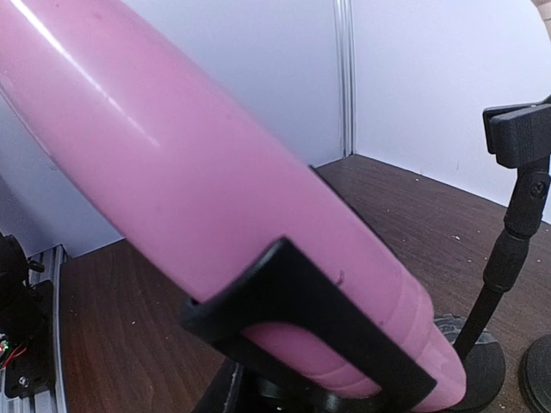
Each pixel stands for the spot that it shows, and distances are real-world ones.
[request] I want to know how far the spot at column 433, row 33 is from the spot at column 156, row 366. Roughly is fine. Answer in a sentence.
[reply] Measured point to point, the spot at column 433, row 33 and the spot at column 156, row 366 are 71 cm apart.
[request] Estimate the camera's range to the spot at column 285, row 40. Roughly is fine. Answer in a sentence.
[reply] The range from the camera to the spot at column 285, row 40 is 57 cm.
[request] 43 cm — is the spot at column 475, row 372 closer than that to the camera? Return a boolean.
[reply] true
